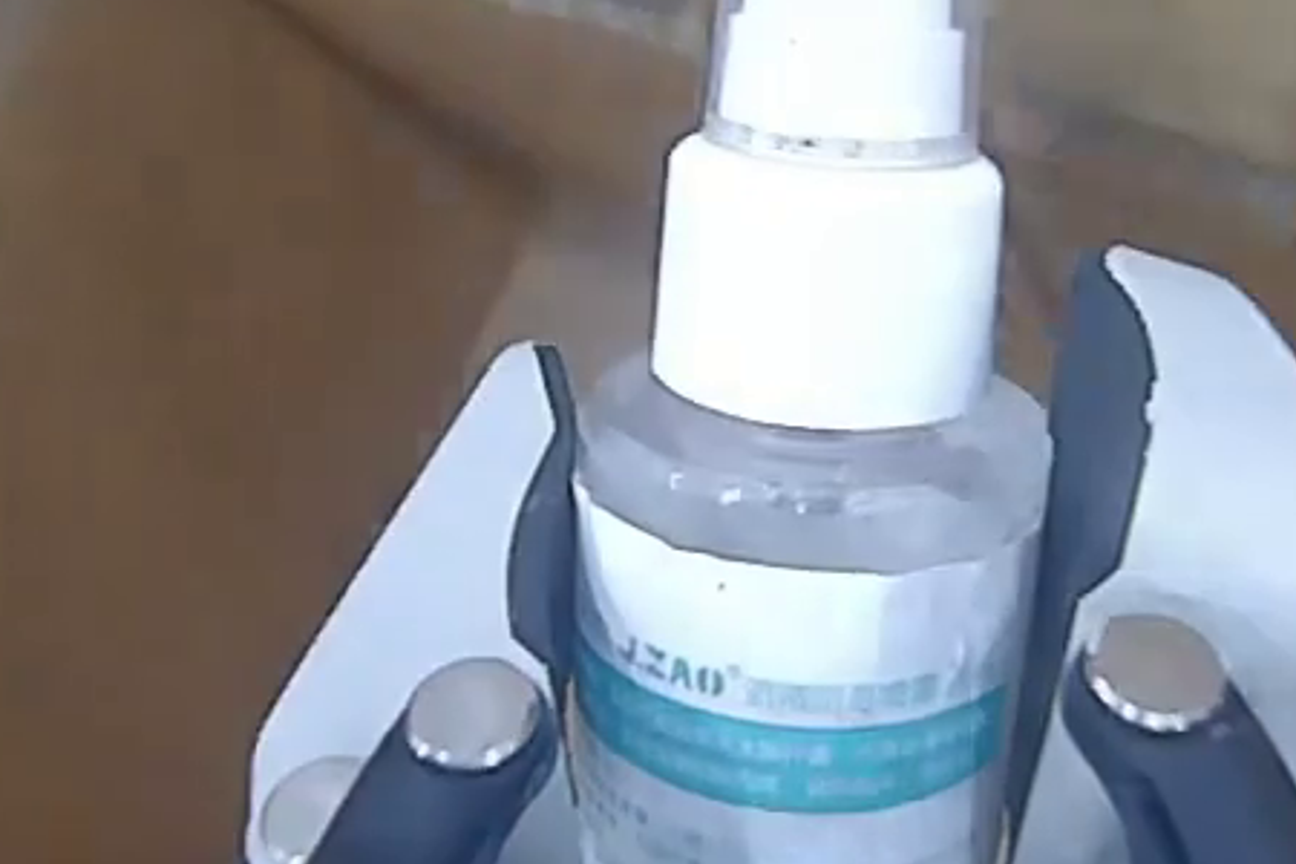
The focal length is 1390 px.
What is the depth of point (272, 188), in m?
0.26
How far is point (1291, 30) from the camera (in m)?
0.13
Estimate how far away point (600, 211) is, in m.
0.33
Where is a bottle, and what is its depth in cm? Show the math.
Location: (807, 499)
Edge pixels: (578, 513), (1039, 522)
Span in pixels = sqrt((1039 - 578)^2 + (522 - 513)^2) = 461 px
True span ≈ 3.5 cm
Depth = focal length * true span / span in pixels = 1390 * 3.5 / 461 = 10.6 cm
